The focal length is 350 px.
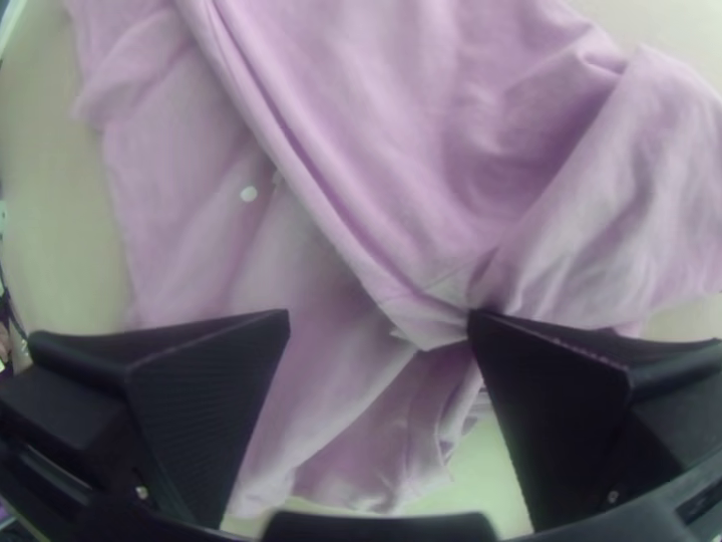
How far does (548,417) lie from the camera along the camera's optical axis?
0.06 m

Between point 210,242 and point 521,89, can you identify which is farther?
point 210,242

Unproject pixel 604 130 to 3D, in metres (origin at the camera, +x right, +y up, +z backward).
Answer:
(0.082, 0.045, -0.088)

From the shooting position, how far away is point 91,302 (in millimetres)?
205

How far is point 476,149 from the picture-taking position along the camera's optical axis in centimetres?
11.3

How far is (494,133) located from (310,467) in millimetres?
177

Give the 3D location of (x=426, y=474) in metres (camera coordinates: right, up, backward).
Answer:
(0.027, -0.090, -0.130)

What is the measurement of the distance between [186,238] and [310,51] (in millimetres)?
106

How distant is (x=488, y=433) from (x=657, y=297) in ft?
0.32

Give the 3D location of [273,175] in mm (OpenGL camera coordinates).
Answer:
(-37, 39, -137)

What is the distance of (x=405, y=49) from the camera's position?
113mm

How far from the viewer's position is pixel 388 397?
13.9cm

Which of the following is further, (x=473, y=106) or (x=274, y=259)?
(x=274, y=259)

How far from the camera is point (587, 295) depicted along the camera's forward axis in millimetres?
101

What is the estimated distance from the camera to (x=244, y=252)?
14.9cm

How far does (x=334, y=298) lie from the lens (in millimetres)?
138

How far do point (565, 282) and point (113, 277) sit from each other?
0.25 metres

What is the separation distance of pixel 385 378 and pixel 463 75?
12.3cm

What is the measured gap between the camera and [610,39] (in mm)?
94

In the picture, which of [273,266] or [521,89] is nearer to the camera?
[521,89]
